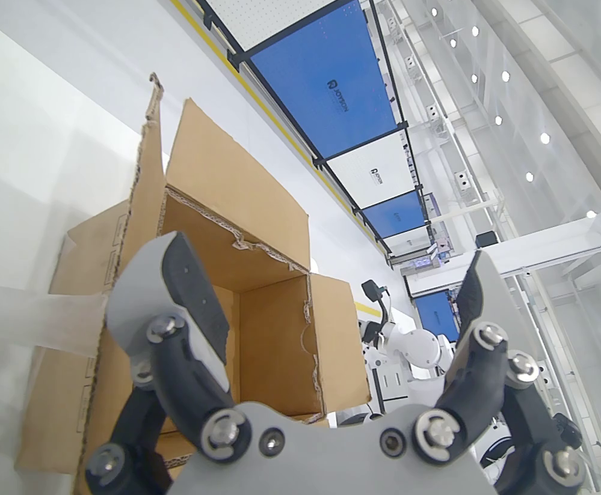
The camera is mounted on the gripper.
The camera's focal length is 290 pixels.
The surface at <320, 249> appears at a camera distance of 283 centimeters.
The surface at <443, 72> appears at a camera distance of 794 centimeters.
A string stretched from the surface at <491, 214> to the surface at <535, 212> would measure 120 centimeters.
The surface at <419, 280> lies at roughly 698 centimeters from the camera.
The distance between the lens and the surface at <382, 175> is 369 centimeters.
